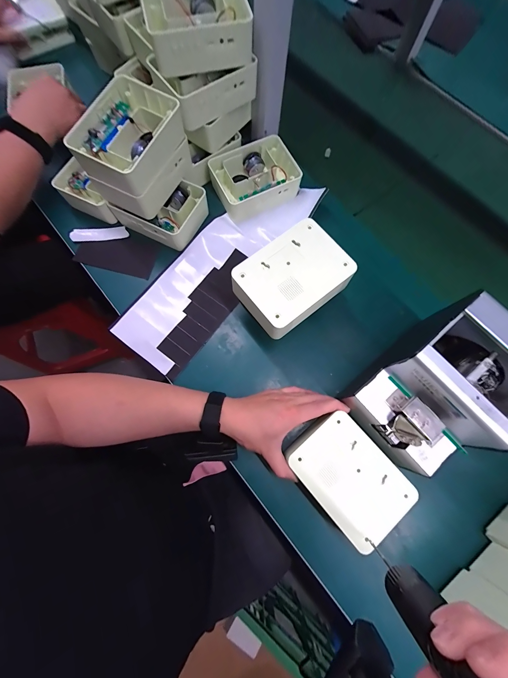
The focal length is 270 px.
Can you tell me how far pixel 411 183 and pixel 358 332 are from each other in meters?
0.365

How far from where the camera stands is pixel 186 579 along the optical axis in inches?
17.55

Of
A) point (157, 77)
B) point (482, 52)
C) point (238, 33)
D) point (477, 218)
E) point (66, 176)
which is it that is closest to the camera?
point (238, 33)

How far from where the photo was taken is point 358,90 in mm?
525

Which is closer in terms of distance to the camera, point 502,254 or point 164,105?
point 164,105

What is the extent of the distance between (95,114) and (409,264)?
62.8 centimetres

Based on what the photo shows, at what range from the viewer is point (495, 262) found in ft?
1.832

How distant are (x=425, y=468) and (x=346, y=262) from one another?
0.875ft

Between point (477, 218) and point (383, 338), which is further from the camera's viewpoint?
point (477, 218)

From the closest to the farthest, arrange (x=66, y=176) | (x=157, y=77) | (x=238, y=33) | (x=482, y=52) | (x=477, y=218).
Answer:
1. (x=238, y=33)
2. (x=157, y=77)
3. (x=66, y=176)
4. (x=477, y=218)
5. (x=482, y=52)

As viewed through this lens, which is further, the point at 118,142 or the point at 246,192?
the point at 246,192

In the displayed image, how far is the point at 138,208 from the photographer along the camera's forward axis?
0.417 meters

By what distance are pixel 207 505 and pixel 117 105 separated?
2.169 feet

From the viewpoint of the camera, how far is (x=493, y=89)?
0.617m

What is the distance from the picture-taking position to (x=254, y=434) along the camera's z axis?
1.118 ft

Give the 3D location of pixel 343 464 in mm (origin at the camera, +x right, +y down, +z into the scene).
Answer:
(114, 160, 341)

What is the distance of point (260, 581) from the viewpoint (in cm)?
47.1

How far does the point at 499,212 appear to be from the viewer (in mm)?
534

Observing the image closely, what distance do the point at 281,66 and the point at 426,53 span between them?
1.579ft

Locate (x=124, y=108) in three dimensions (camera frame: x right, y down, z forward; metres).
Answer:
(-0.191, -0.339, 0.394)

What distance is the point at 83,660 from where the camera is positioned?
37.2 centimetres

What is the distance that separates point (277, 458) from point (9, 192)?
28.08 inches

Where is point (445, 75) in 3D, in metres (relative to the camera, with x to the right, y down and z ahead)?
(0.444, -0.610, 0.620)
